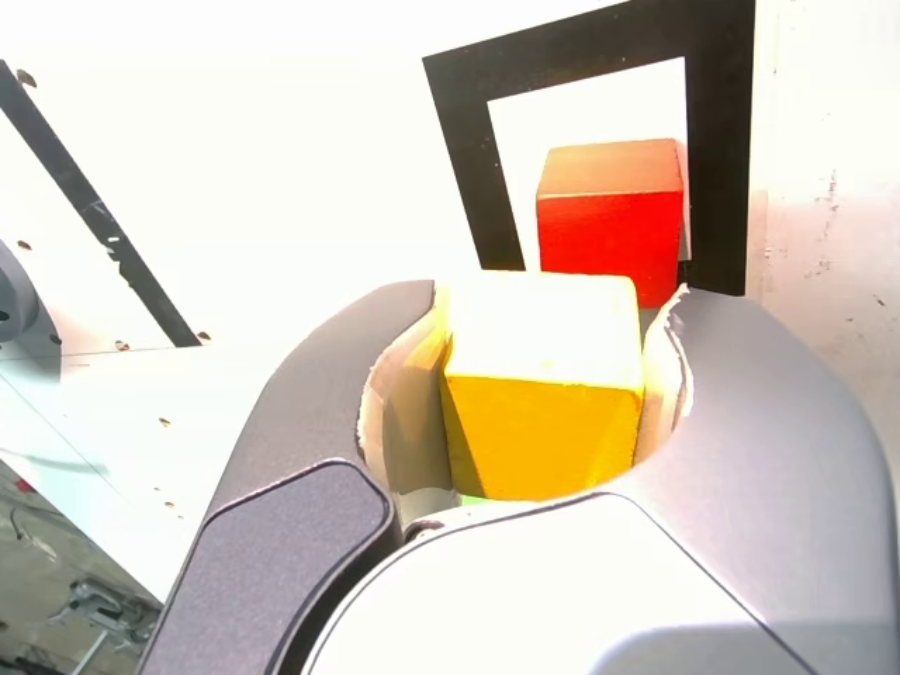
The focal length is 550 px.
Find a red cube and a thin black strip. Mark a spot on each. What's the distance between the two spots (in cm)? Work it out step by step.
Red cube: pixel (611, 197), depth ≈ 15.3 cm
Thin black strip: pixel (123, 249), depth ≈ 27.1 cm
Difference in the image plane ≈ 20.7 cm
Depth difference = 27.1 - 15.3 = 11.8 cm
Total distance = √(difference in the image plane² + depth difference²) = √(20.7² + 11.8²) = 23.8 cm
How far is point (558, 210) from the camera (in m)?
0.158
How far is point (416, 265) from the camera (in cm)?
23.3
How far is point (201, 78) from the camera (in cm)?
20.4
